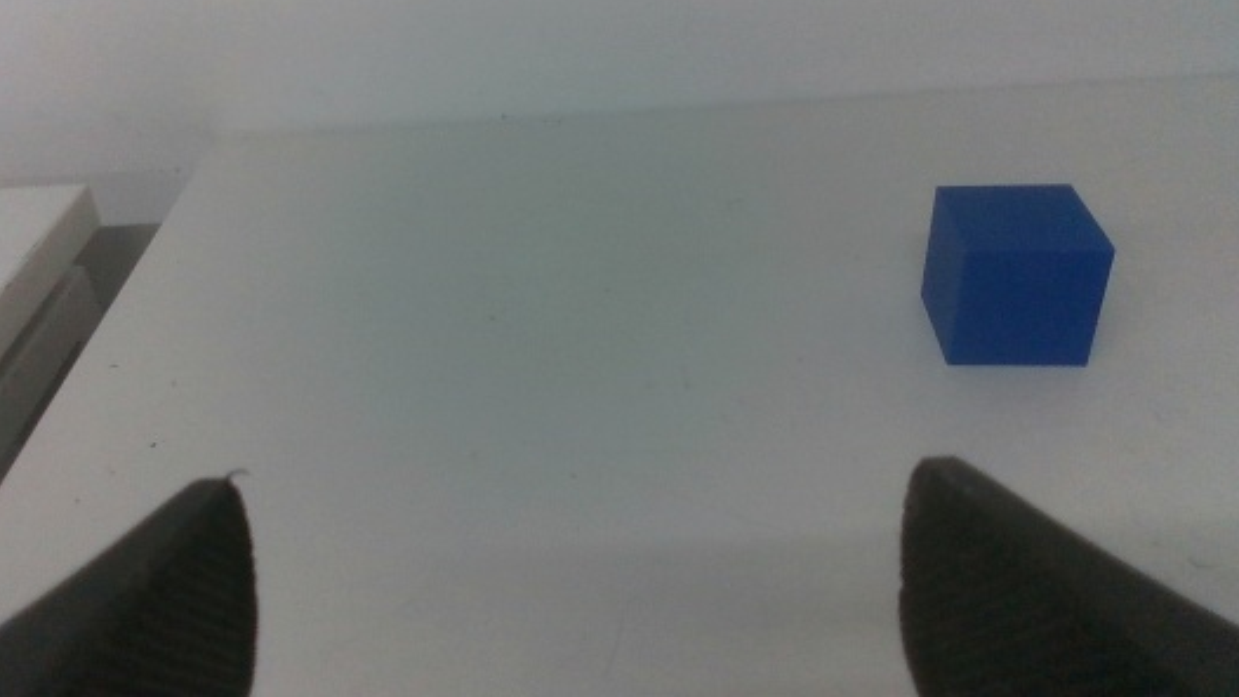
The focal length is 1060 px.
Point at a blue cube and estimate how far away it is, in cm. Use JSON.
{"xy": [1014, 274], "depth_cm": 38.6}
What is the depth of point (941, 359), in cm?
41.3
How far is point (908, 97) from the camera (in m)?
0.621
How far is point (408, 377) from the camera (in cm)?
43.0
